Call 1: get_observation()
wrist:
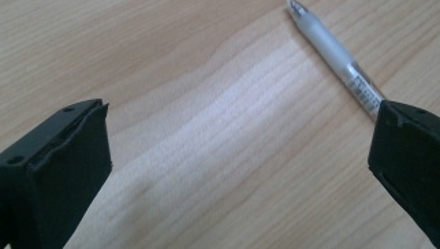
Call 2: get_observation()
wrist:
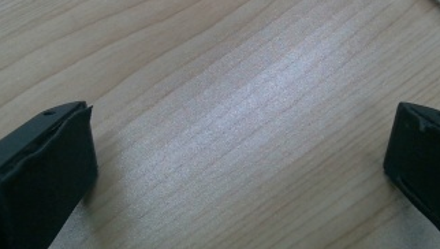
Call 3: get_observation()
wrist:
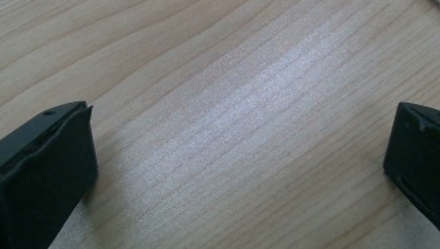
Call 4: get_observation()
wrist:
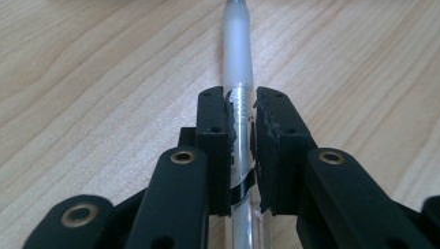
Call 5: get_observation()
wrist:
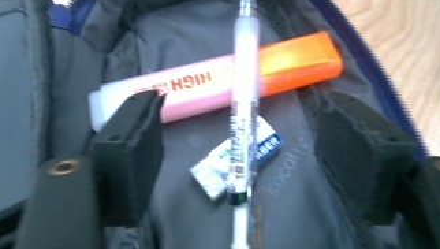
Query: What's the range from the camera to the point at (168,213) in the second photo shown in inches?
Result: 3.7 in
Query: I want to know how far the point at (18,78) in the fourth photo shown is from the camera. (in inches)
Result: 4.9 in
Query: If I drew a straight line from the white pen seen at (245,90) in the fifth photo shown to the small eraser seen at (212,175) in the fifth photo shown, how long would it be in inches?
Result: 1.6 in
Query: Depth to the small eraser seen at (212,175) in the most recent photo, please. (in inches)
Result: 5.3 in
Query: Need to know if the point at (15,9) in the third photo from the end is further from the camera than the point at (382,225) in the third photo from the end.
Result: yes
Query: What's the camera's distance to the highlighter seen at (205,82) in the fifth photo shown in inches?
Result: 5.4 in
